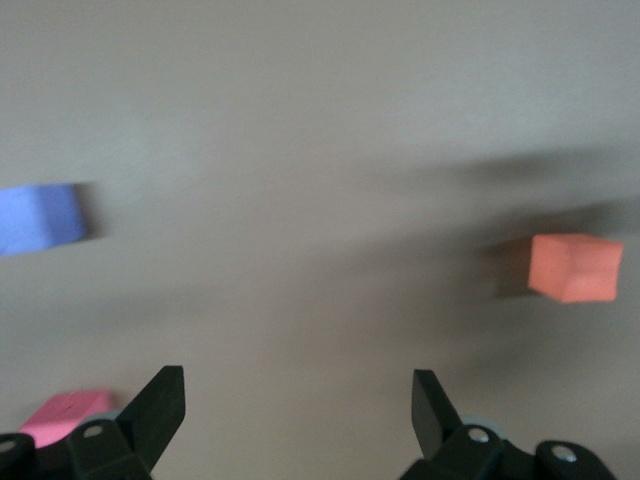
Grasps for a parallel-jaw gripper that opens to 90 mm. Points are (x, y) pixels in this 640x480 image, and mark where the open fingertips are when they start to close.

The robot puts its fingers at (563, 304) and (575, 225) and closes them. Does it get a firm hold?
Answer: Yes

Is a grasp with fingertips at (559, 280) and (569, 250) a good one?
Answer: No

